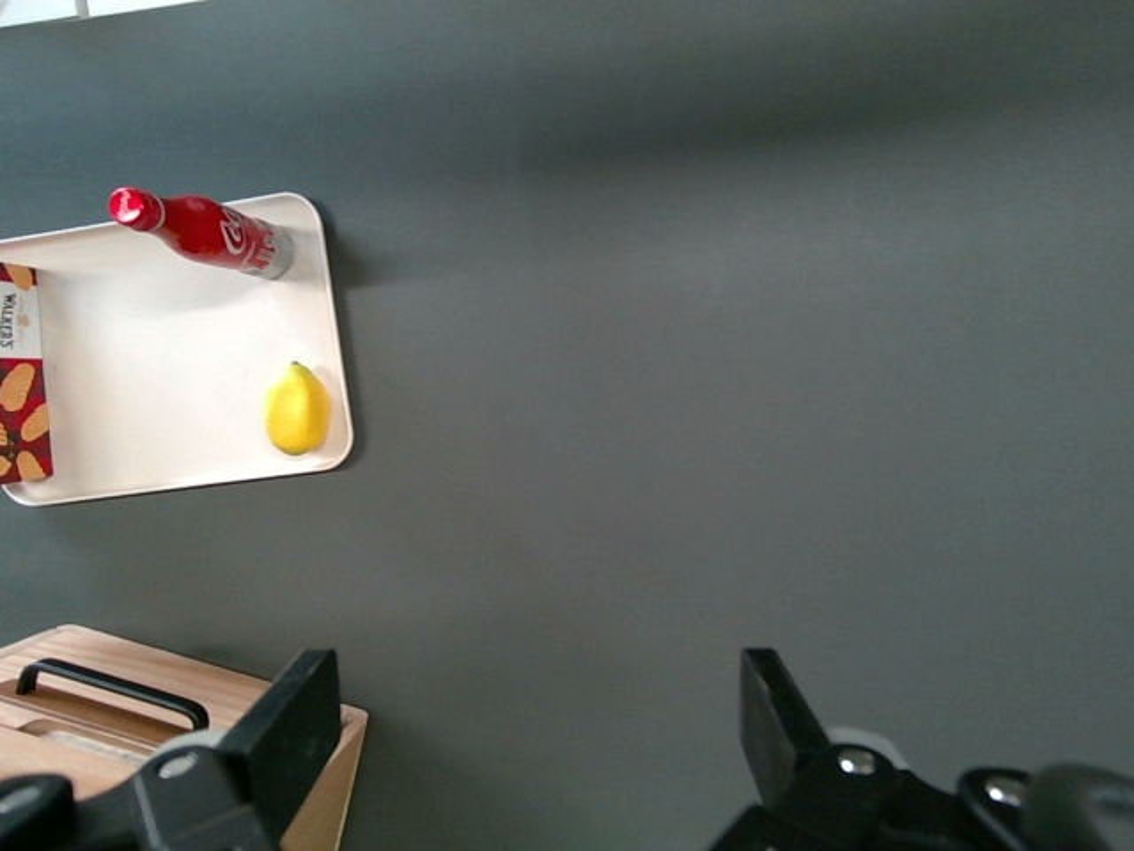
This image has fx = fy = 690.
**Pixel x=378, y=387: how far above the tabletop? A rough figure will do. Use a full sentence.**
Measured up from the tabletop, pixel x=378, y=387 is at 0 mm.

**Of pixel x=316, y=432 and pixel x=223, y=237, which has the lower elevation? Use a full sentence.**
The one that's lower is pixel x=316, y=432.

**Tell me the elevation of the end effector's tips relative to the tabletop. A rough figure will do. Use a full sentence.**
The fingertips are 488 mm off the tabletop.

